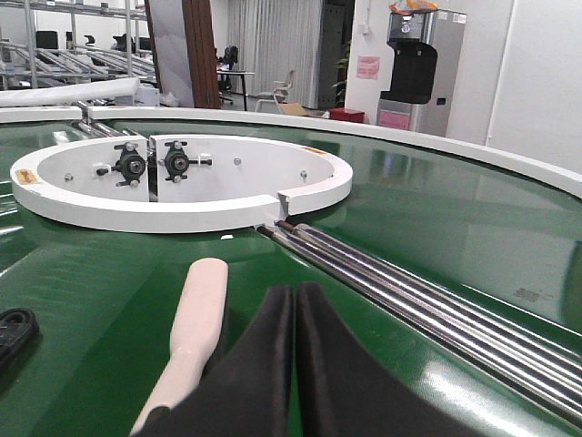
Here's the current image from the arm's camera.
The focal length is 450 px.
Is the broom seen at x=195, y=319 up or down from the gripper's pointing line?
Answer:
Down
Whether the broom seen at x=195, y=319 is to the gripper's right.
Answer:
No
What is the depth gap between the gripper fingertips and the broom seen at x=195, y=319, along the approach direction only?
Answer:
188 millimetres
